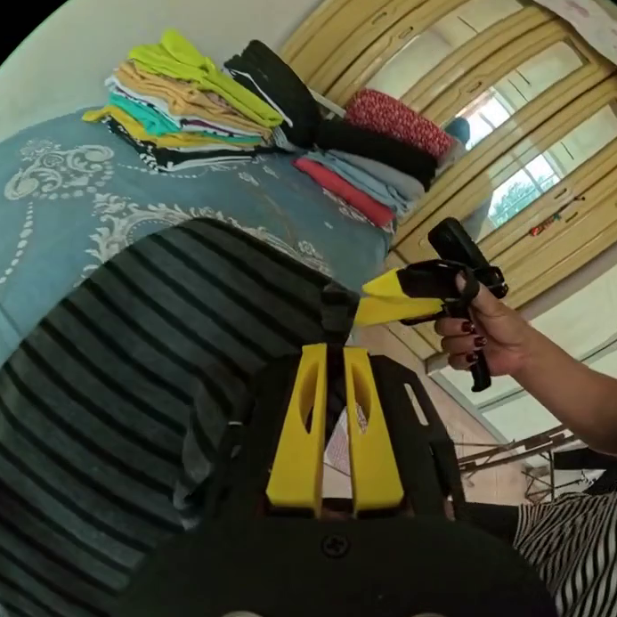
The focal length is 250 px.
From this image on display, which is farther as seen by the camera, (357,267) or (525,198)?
(525,198)

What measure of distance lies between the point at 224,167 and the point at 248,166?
0.092m

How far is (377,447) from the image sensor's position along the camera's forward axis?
67 mm

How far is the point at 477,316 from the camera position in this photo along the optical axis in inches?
8.44

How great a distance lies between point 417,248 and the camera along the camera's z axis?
1.249 meters

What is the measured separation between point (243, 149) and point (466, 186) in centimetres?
97.4

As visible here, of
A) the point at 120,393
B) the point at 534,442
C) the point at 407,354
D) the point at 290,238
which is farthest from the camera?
the point at 407,354

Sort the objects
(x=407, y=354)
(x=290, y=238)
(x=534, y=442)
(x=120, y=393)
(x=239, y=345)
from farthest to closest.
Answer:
(x=407, y=354) > (x=534, y=442) > (x=290, y=238) > (x=239, y=345) > (x=120, y=393)

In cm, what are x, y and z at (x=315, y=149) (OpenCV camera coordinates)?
(1.2, -58.3, 83.3)

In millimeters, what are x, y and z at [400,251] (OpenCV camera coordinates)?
(480, -317, 1284)

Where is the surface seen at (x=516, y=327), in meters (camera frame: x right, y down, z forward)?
(0.204, 0.009, 0.194)

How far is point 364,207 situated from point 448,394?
159.0cm

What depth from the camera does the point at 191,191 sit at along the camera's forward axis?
454 mm

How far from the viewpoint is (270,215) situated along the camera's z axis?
542 mm

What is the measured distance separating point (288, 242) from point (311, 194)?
0.317 metres

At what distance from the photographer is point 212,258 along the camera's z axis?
13.48 inches

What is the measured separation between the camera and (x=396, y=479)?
0.056m

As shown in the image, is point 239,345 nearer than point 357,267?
Yes

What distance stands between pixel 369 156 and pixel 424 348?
1297 millimetres

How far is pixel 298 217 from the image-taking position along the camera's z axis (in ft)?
1.975

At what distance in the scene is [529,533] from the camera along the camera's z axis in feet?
0.604

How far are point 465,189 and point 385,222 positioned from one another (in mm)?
554

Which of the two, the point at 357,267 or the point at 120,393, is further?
the point at 357,267
